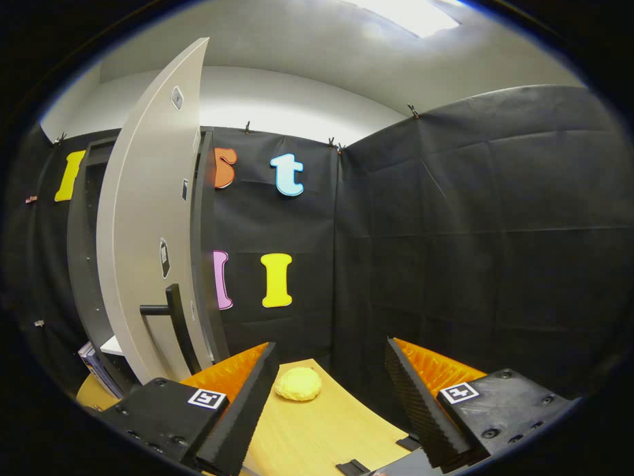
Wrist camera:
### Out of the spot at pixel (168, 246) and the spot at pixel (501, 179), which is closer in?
the spot at pixel (168, 246)

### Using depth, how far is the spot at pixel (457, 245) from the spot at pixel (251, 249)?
34.9 inches

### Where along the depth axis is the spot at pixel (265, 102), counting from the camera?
44.5 inches

